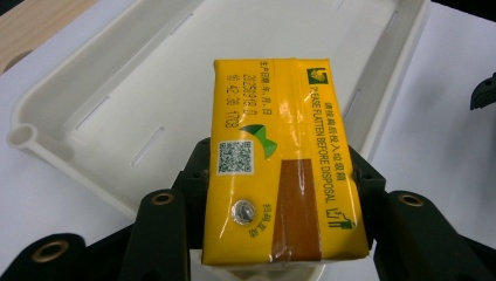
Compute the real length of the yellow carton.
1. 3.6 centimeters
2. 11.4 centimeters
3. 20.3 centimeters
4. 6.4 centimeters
4
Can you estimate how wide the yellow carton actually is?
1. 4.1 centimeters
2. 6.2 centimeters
1
